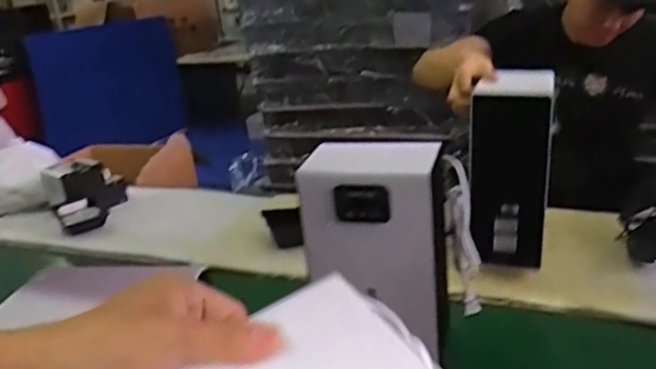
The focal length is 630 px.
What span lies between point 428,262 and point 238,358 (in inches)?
25.37

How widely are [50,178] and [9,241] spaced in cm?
21.4

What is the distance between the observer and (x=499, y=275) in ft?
4.001

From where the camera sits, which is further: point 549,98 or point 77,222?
point 77,222

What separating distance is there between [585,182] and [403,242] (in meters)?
0.837

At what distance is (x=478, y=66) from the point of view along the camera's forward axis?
1243 millimetres

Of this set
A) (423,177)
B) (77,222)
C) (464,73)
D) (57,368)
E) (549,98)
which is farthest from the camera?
(77,222)

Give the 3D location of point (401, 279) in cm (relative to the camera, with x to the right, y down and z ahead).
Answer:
(11.4, 14.8, 97.4)

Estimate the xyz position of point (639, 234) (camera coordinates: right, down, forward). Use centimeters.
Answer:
(60.7, 9.7, 122.0)

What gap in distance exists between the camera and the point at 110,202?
1795mm

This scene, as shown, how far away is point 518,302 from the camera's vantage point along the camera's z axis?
3.805 feet

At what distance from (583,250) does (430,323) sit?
46.9cm

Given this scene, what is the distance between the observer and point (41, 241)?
68.38 inches

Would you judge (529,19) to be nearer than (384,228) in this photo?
No

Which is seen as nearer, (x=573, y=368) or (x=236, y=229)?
(x=573, y=368)

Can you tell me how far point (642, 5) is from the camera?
1326 mm

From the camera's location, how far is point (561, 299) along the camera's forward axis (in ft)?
3.826

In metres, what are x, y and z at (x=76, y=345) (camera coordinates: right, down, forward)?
(-0.131, 0.084, 0.326)

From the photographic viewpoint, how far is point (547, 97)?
112.0cm

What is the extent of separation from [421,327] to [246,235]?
80.6cm

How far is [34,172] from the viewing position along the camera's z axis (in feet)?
6.181

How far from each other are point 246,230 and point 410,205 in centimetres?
86.1

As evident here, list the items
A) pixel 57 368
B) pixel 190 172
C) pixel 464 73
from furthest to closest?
1. pixel 190 172
2. pixel 464 73
3. pixel 57 368
